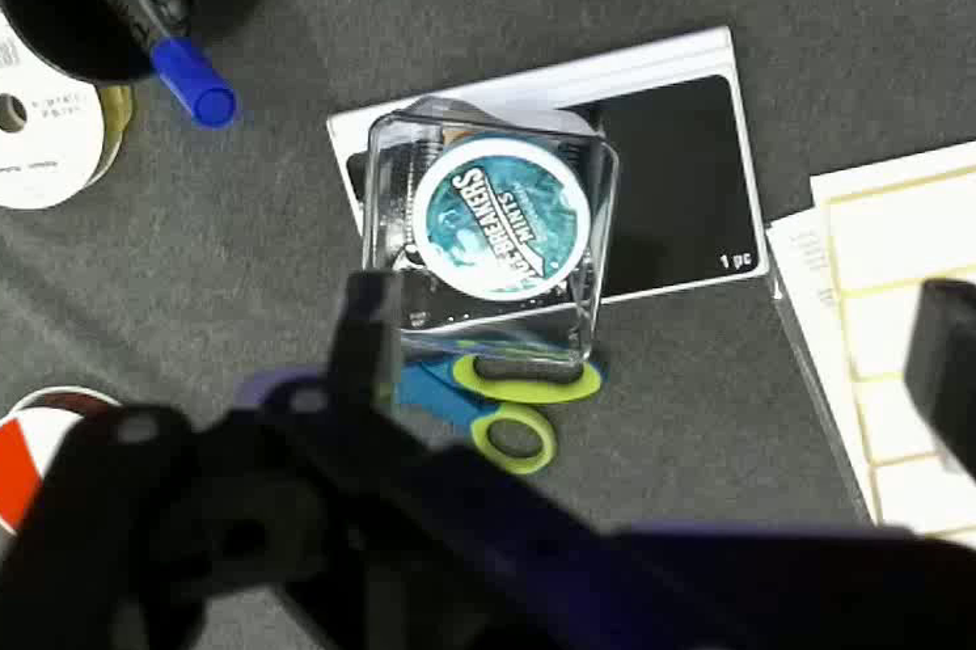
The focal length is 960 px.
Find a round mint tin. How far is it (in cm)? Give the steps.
Pixel: (499, 193)
Opposite edges: (413, 218), (590, 218)
Span in the image = 590 - 413 = 177 px
Real span ~ 7.6 cm
Depth = focal length * real span / span in the image = 960 * 7.6 / 177 = 41.2 cm
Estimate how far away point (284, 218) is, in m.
0.507
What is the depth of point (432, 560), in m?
0.087
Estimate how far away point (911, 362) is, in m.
0.165
